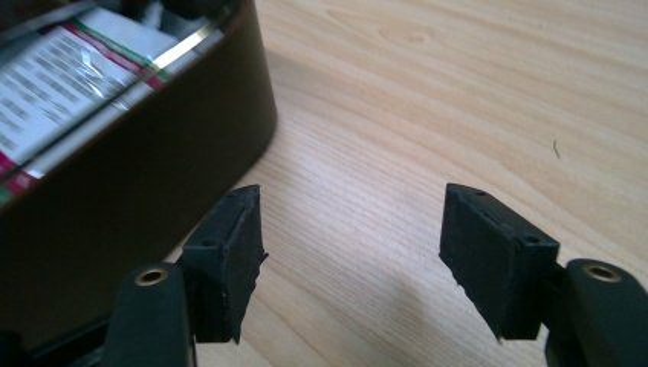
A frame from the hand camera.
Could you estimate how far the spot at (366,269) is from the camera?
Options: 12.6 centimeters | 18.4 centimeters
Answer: 12.6 centimeters
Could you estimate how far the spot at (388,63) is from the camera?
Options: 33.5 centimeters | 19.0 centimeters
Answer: 19.0 centimeters
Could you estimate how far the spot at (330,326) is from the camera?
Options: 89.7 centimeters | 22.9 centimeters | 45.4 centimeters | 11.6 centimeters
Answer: 11.6 centimeters
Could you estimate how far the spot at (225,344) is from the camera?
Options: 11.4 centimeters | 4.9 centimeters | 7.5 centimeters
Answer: 11.4 centimeters
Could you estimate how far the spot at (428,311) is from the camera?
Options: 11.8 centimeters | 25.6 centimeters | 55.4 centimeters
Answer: 11.8 centimeters
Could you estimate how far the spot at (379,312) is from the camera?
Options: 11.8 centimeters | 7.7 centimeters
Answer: 11.8 centimeters
